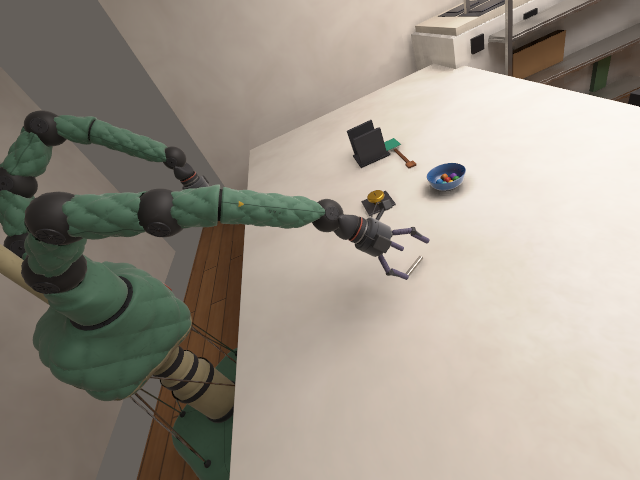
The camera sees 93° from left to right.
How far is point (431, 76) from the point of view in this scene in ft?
6.007

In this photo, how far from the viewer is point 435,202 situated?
0.985m

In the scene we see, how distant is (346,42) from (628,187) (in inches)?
75.37

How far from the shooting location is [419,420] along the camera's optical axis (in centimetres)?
56.1

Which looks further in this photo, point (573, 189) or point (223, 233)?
point (223, 233)

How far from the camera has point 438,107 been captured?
1.486 m

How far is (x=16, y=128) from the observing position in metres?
1.939

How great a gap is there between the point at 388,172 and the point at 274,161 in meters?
0.805

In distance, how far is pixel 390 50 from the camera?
85.46 inches

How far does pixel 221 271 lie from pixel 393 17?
7.356ft

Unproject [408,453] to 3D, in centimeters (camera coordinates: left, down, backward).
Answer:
(-15.5, 37.3, -53.1)

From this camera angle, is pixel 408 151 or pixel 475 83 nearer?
pixel 408 151

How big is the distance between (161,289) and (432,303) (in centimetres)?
78.5

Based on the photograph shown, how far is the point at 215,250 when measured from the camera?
9.152 feet

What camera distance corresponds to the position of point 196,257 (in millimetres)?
2828

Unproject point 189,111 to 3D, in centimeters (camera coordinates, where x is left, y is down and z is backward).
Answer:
(94.0, -92.5, -218.9)

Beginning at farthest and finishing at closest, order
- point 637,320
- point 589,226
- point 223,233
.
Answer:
point 223,233
point 589,226
point 637,320

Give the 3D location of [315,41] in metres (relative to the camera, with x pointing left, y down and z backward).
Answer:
(0.031, -1.348, -2.065)

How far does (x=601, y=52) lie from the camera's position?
1696 millimetres

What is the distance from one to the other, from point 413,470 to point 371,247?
1.368ft

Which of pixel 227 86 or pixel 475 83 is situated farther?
pixel 227 86

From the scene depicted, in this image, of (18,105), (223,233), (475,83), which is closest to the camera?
(475,83)

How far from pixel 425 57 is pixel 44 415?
297.6cm
